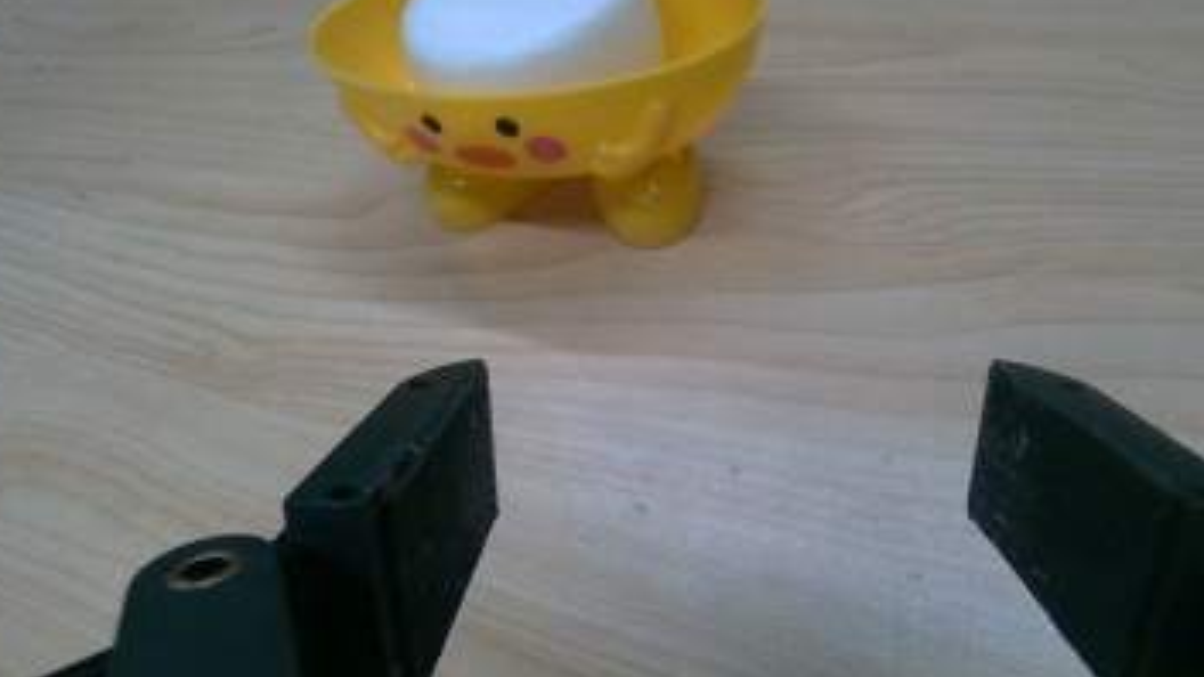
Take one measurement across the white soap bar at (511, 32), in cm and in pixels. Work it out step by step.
Real span ≈ 6.2 cm
Endpoints: (405, 32), (658, 32)
Apparent span = 658 − 405 = 253 px
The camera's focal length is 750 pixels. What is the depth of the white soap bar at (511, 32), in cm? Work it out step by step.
Distance from the camera = focal length × real span / apparent span = 750 × 6.2 / 253 = 18.4 cm
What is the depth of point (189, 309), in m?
0.232
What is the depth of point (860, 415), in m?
0.170
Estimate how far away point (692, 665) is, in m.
0.144
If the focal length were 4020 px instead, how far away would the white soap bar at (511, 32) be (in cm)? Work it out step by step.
Distance from the camera = focal length × real span / apparent span = 4020 × 6.2 / 253 = 98.5 cm
